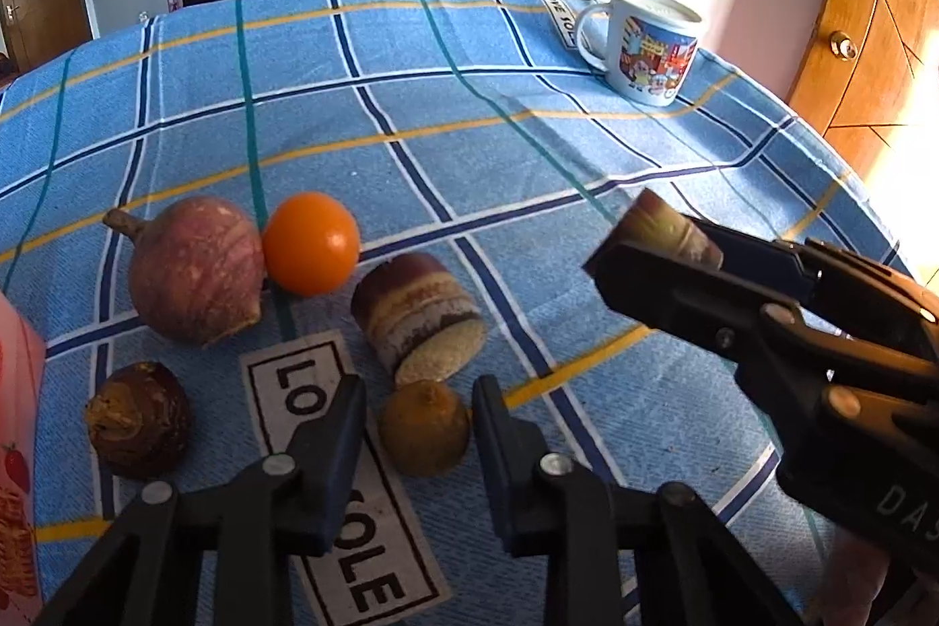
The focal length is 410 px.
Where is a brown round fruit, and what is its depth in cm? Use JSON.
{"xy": [423, 426], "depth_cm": 10.1}
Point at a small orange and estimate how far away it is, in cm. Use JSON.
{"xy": [311, 234], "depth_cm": 13.4}
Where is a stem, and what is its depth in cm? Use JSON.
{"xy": [117, 219], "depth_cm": 11.2}
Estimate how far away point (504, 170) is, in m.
0.21
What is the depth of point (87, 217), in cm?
17.0
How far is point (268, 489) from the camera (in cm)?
6.9
